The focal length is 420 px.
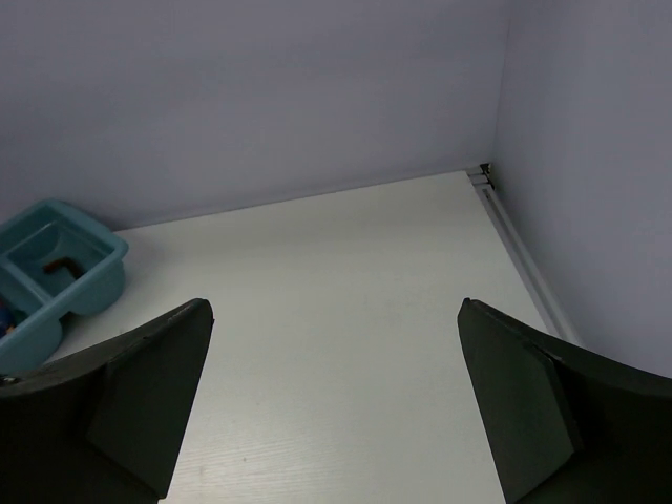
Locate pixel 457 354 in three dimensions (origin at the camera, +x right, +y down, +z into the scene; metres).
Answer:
(0.160, 0.133, 0.528)

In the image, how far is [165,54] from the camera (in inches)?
24.37

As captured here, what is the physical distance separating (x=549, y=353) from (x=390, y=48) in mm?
644

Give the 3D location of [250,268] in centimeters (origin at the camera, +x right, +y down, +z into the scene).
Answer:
(-13.7, 3.0, 69.5)

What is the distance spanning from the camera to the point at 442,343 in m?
0.54

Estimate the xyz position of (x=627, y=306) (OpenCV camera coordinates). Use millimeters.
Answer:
(322, 61, 446)

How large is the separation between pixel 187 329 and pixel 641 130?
450mm

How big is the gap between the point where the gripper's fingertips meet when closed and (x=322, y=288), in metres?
0.49

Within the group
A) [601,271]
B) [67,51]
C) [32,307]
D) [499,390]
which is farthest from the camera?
[32,307]

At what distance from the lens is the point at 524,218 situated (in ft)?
2.21

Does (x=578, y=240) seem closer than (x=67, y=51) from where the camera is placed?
Yes

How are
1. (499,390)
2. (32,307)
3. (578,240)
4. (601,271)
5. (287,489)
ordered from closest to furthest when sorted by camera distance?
(499,390) → (287,489) → (601,271) → (578,240) → (32,307)

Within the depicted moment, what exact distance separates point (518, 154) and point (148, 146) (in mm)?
628

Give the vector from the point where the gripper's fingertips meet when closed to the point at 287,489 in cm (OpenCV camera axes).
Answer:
(-5.0, 24.3, 30.3)

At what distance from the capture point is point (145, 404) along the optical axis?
100 mm

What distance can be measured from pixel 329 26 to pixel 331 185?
11.41 inches

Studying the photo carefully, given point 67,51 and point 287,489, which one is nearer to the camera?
point 287,489

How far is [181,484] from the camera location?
472 millimetres

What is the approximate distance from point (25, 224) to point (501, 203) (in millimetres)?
882

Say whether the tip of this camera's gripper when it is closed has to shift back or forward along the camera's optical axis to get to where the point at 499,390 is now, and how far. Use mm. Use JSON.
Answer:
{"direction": "back", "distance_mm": 37}

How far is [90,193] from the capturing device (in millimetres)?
788

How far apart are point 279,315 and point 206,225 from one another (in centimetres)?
28.2

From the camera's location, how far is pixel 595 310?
0.51 meters

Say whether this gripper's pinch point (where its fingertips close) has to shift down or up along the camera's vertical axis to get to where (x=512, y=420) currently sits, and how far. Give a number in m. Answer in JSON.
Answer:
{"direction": "down", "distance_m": 0.022}

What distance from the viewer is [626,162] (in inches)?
16.33

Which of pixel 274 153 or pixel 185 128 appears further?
pixel 274 153

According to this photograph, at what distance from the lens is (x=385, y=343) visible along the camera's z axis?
55.6 centimetres
